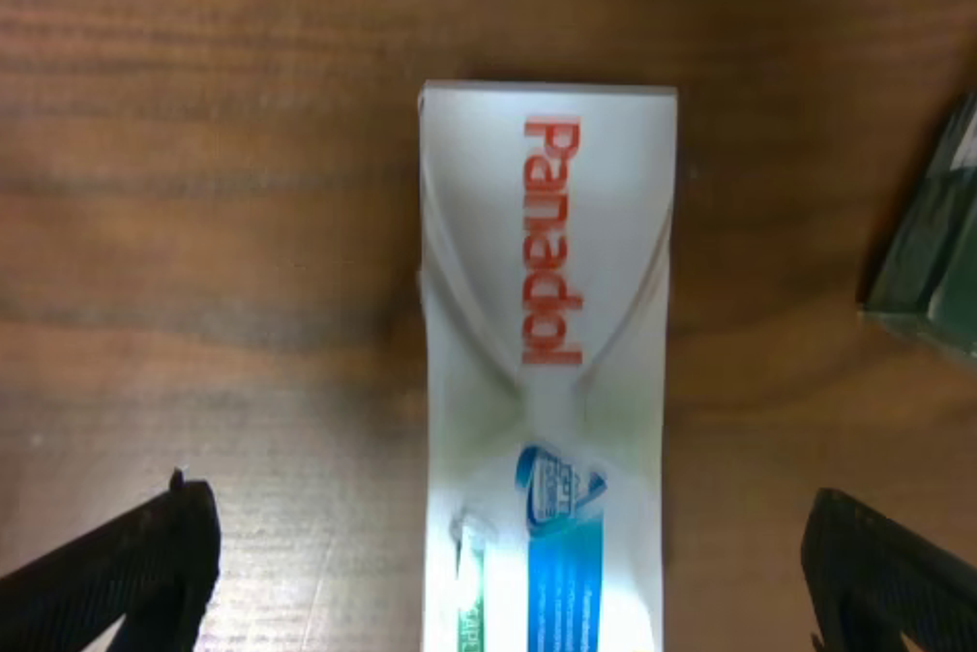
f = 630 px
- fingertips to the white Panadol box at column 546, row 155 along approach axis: 5 centimeters.
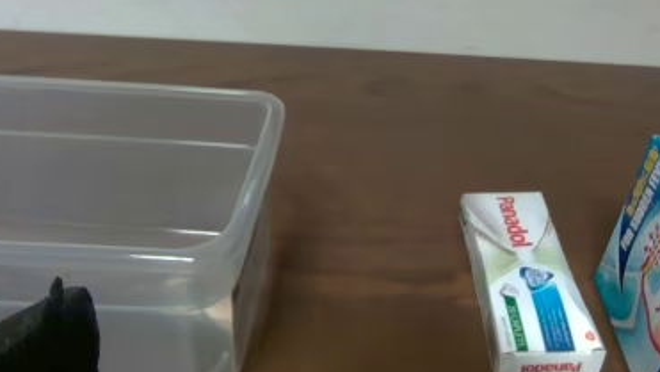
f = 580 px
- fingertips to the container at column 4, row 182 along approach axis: 22 centimeters.
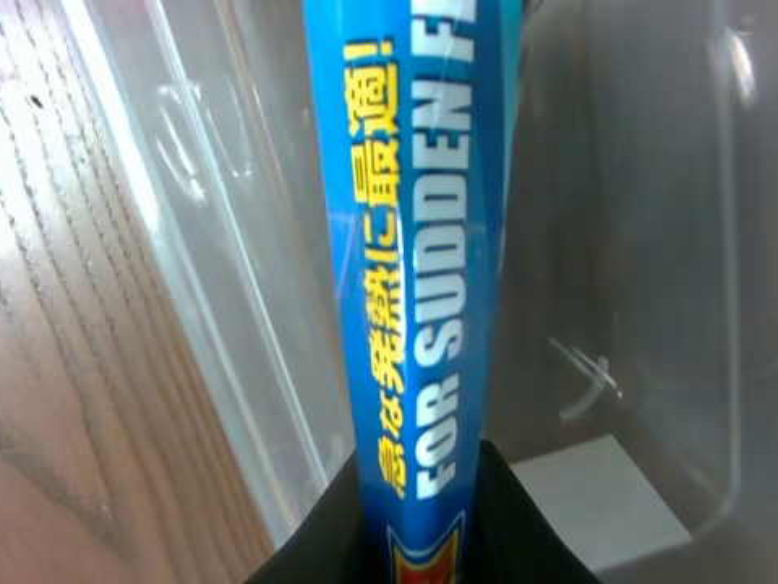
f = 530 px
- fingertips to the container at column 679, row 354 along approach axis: 13 centimeters.
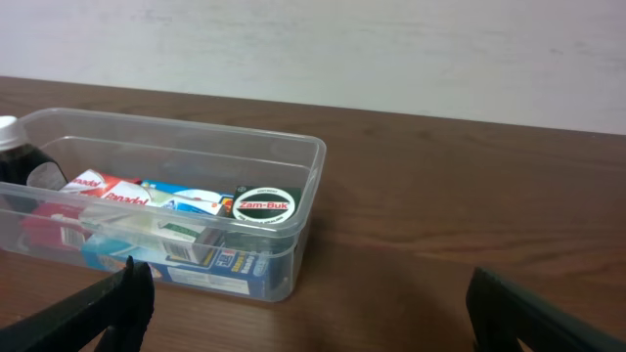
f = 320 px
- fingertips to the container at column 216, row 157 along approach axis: 25 centimeters.
